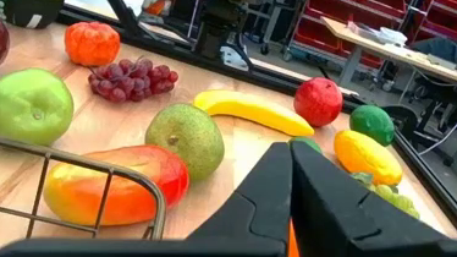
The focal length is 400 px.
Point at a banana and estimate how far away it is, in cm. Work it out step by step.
Pixel: (237, 104)
Edges: (197, 96), (309, 125)
Size in the image = √((309 - 197)² + (125 - 96)²) = 116 px
Real size ≈ 17.5 cm
Distance from the camera = focal length × real size / size in the image = 400 × 17.5 / 116 = 60.3 cm
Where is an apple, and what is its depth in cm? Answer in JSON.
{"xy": [25, 105], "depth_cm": 33.5}
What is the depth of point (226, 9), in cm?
71.7
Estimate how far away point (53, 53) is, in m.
0.577
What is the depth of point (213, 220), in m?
0.064
